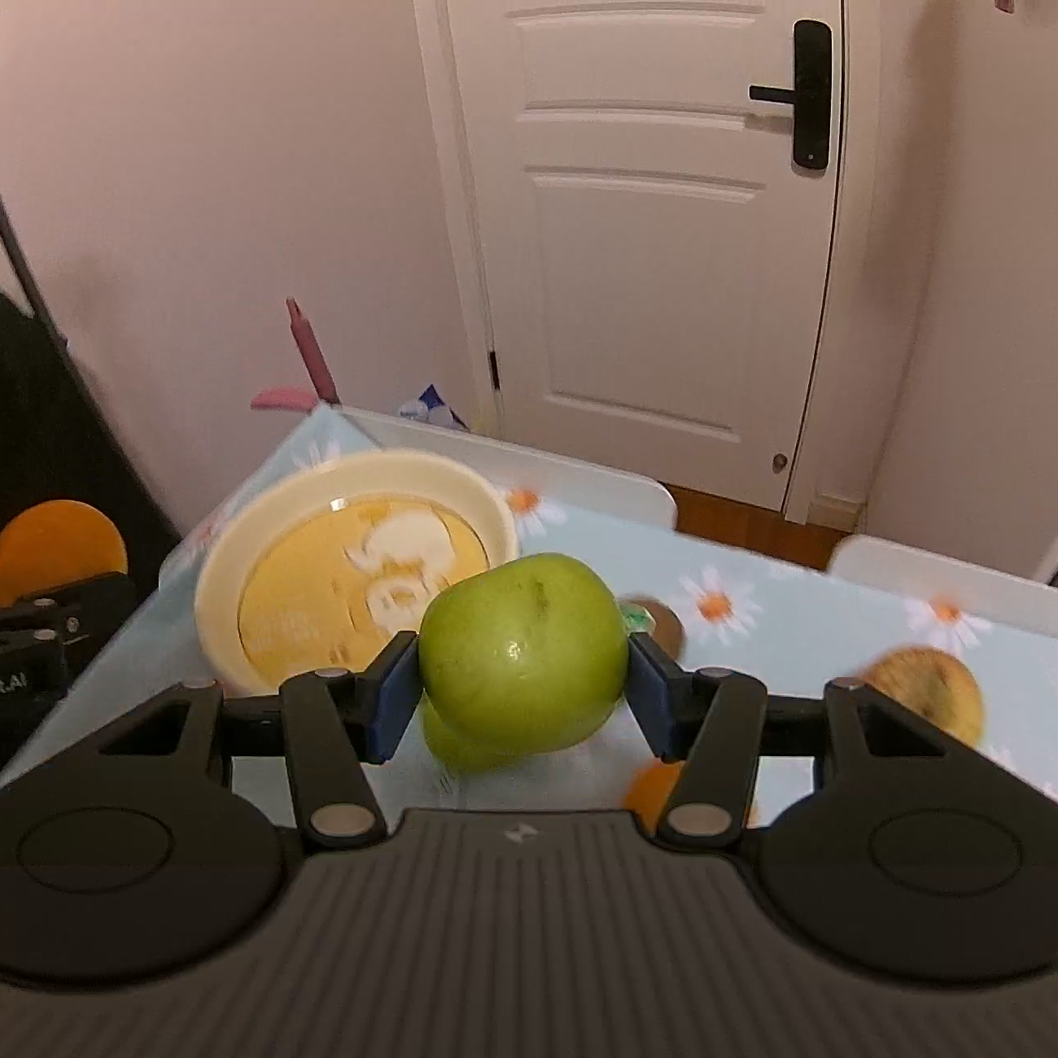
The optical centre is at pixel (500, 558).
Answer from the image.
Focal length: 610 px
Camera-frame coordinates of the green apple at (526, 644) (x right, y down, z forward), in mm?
[2, 28, 115]
